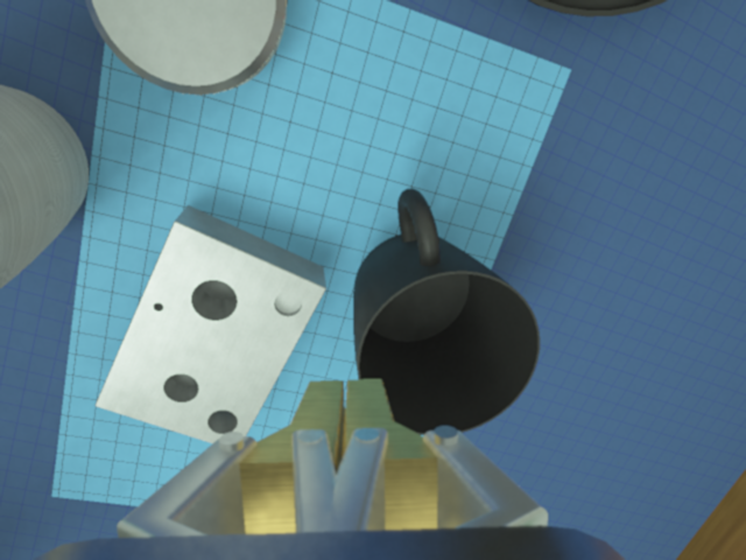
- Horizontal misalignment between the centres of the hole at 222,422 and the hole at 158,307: 3.2 inches
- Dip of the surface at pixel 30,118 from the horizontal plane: 85 deg
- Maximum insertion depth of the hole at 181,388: 0.7 inches
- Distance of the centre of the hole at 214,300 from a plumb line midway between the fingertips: 2.5 inches
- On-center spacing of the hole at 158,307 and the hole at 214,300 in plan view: 1.1 inches
